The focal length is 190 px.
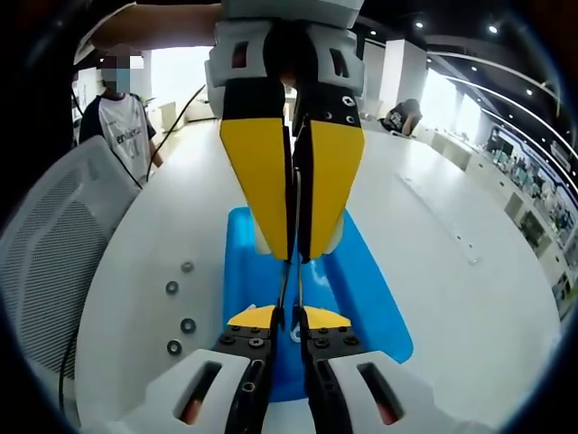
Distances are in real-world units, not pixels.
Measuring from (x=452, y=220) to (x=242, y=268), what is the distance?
405mm

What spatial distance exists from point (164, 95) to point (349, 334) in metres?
4.51

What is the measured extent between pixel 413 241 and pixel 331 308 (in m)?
0.17

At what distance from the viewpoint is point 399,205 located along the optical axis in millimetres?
310

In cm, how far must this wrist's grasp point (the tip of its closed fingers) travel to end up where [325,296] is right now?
5.7

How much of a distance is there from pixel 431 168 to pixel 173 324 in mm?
758

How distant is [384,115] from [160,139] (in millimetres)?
4022

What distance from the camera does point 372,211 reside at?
28.9 centimetres

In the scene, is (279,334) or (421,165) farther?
(421,165)

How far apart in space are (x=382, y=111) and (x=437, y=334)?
3713mm

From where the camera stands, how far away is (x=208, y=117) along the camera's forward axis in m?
3.41

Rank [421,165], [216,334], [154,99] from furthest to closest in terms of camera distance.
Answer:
[154,99] > [421,165] > [216,334]

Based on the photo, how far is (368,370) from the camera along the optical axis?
0.05 m

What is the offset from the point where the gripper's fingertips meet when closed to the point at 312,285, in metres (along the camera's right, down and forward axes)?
(0.017, 0.002, 0.057)

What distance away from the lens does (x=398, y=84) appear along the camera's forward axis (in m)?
2.47

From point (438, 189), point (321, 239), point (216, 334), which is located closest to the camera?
point (321, 239)

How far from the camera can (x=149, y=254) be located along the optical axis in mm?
187

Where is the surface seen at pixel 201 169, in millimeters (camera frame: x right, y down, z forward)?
(-187, -106, 356)

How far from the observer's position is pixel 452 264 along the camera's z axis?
0.687 feet

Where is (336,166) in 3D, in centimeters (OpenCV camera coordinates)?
(1.5, -1.8, 6.1)

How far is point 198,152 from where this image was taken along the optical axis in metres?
0.43

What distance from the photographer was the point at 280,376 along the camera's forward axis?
11.2cm

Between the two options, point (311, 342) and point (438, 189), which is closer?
point (311, 342)

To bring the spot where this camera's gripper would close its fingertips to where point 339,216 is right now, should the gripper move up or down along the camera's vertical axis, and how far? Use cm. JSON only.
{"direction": "up", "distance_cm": 6.3}

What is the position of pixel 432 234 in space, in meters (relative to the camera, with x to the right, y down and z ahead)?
(0.235, 0.023, 0.257)

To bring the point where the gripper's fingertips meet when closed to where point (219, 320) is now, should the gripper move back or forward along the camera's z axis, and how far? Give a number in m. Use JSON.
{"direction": "forward", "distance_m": 0.021}

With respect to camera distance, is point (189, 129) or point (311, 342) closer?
point (311, 342)
